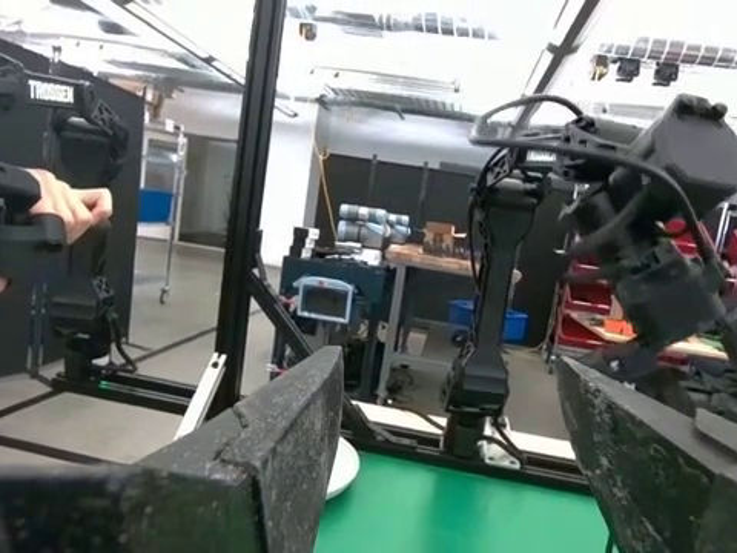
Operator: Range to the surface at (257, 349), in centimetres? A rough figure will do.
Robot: I'd say 348 centimetres.
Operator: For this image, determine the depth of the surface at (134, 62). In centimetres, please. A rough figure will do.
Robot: I'd estimate 480 centimetres.
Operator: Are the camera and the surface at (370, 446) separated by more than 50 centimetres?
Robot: Yes
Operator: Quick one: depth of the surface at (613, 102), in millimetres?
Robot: Somewhere near 4175 millimetres.
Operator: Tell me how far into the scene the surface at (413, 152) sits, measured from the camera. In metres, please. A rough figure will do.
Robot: Roughly 4.96 metres from the viewpoint.
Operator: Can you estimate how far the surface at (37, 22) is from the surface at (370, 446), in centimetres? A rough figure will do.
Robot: Looks like 479 centimetres.
